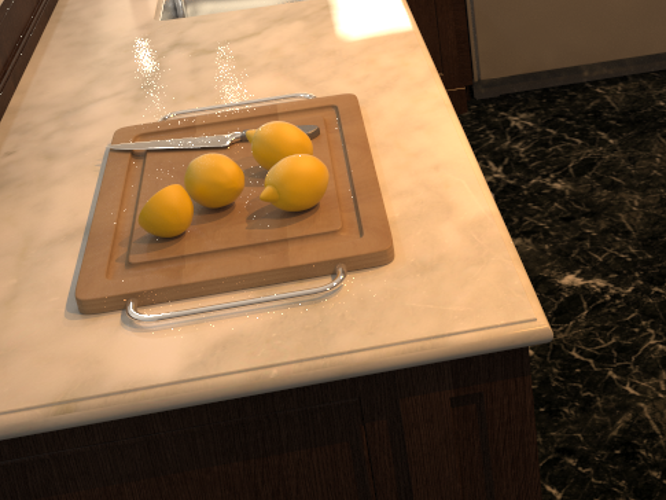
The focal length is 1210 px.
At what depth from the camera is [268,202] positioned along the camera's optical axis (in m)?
1.64

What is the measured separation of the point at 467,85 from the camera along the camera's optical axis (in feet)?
14.2

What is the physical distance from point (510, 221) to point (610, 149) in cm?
56

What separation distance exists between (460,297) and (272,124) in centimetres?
44

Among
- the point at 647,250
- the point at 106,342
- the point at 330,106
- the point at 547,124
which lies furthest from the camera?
the point at 547,124

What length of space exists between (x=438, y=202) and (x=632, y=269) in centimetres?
166

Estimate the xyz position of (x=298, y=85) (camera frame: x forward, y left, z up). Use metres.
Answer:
(2.08, 0.06, 0.28)

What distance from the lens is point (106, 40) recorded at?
245 centimetres

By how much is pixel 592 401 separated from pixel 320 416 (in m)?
1.41

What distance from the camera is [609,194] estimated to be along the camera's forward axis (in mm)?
3536

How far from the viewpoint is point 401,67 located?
2.09 metres

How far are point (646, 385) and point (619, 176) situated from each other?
1.09 m

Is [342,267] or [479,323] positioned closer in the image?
[479,323]

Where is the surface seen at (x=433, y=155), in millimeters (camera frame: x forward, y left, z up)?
(1745, -145, 136)

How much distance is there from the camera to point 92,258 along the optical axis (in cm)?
156

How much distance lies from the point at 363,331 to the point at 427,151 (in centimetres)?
48

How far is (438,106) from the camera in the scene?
1.91 meters

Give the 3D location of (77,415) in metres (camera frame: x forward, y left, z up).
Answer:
(1.32, 0.26, -0.17)

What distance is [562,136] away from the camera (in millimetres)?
3946

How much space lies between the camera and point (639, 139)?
3.84 metres

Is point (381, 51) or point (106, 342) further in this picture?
point (381, 51)

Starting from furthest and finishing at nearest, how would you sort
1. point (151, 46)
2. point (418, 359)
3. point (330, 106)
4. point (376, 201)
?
point (151, 46) → point (330, 106) → point (376, 201) → point (418, 359)

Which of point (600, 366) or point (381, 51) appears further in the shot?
point (600, 366)
